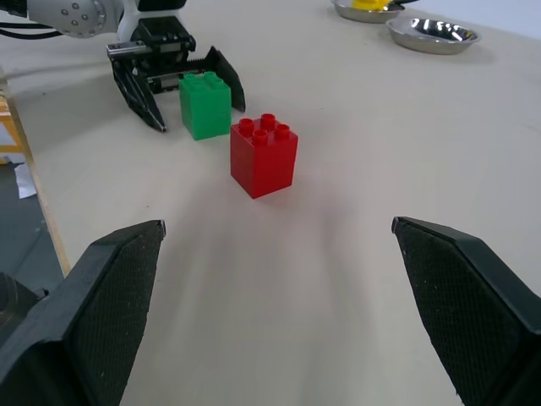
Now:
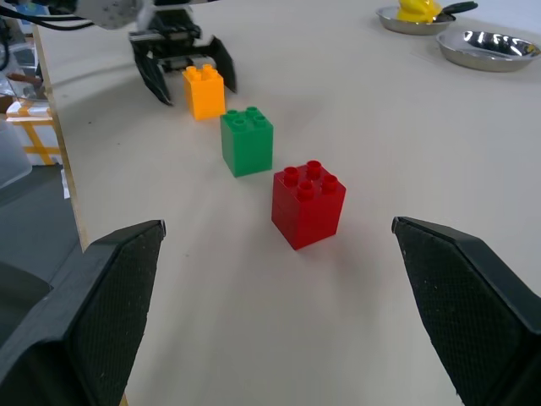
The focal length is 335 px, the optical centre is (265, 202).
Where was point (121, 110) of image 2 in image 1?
[77, 83]
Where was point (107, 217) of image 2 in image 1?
[65, 176]
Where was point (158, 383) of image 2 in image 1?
hidden
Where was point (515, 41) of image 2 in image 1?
[456, 27]
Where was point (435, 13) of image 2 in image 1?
[386, 3]
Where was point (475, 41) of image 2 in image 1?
[421, 27]
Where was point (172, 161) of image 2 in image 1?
[131, 127]
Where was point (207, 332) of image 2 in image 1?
[168, 268]
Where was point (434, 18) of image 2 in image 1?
[385, 7]
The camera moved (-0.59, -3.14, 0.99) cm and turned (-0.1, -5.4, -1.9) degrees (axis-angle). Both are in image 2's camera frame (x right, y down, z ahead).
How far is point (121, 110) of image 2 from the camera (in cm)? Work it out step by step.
Same point in image 1: (77, 83)
Lens distortion: small
With the camera's turn undone = (77, 83) rotated by (0.1, 5.4, 1.9) degrees = (120, 82)
Shift in y = 82 − 110 = -28 px
Pixels from centre = 82 − 202 = -120 px
Depth = (focal length × move down − pixels from centre × move ahead) ÷ shift = (335 × (-3.14) − (-120) × 0.99) ÷ (-28) = (-1051.9 − (-118.8)) ÷ (-28) = -933.1 ÷ (-28) = 33.3 cm
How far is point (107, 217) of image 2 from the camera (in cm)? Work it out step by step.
Same point in image 1: (65, 176)
Lens distortion: small
With the camera's turn undone = (65, 176) rotated by (0.1, 5.4, 1.9) degrees = (107, 171)
Shift in y = 171 − 217 = -46 px
Pixels from centre = 171 − 202 = -31 px
Depth = (focal length × move down − pixels from centre × move ahead) ÷ shift = (335 × (-3.14) − (-31) × 0.99) ÷ (-46) = (-1051.9 − (-30.69)) ÷ (-46) = -1021.21 ÷ (-46) = 22.2 cm
